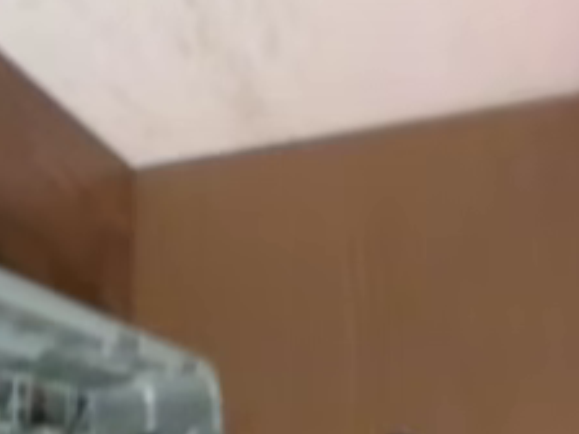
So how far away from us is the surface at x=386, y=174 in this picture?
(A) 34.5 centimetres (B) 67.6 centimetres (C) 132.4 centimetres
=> B
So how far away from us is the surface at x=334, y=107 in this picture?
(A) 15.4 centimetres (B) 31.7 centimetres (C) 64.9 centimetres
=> C
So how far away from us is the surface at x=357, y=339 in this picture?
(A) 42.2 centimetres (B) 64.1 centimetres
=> B
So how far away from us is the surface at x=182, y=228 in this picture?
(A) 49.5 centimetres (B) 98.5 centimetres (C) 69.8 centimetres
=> C
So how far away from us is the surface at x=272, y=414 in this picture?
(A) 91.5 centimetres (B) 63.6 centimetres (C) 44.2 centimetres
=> B
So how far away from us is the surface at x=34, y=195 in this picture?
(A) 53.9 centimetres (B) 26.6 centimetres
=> A
